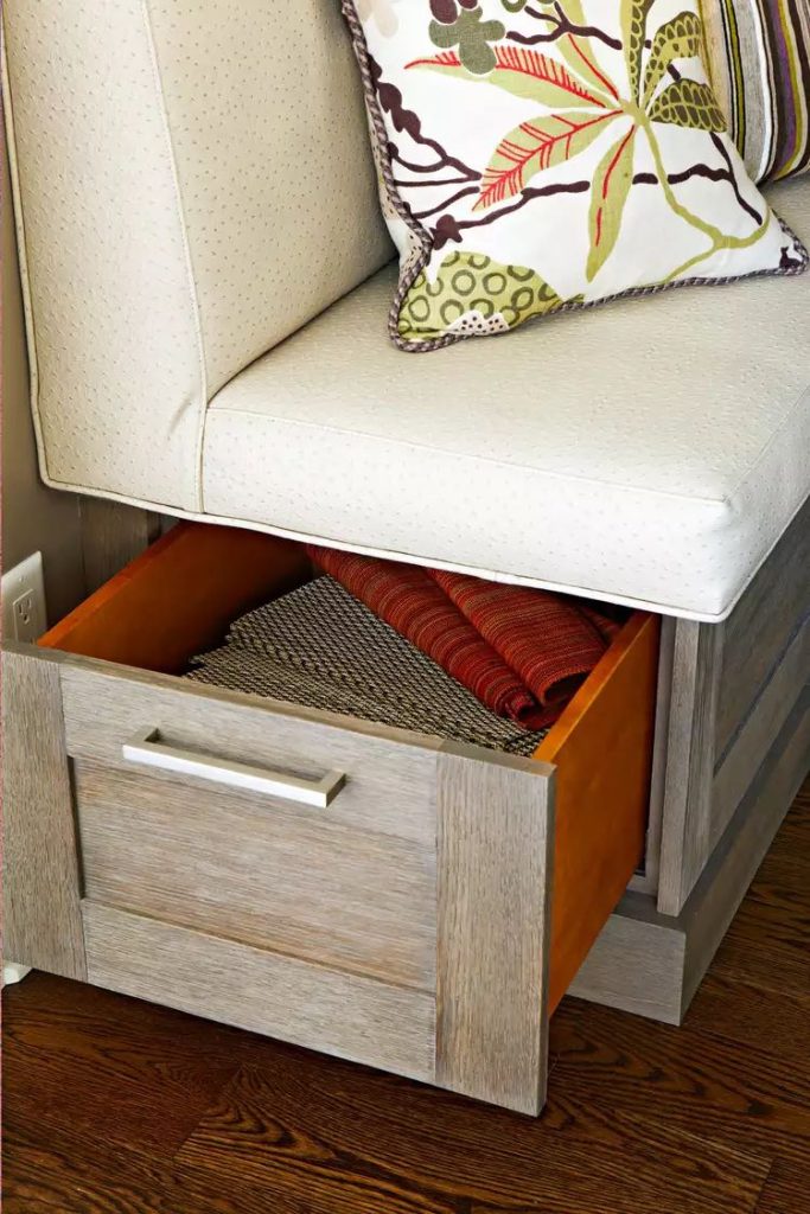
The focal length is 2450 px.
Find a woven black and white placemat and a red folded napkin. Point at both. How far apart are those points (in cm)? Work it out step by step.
Woven black and white placemat: pixel (350, 670), depth ~ 255.1 cm
Red folded napkin: pixel (483, 631), depth ~ 246.3 cm
Difference across the image ~ 14.1 cm
Depth difference = 255.1 - 246.3 = 8.8 cm
Total distance = sqrt(difference across the image**2 + depth difference**2) = sqrt(14.1**2 + 8.8**2) = 16.6 cm
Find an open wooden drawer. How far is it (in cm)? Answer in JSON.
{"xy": [336, 836], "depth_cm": 226.6}
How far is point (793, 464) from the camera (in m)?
2.441
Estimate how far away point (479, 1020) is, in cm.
228.2
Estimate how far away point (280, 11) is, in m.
2.468
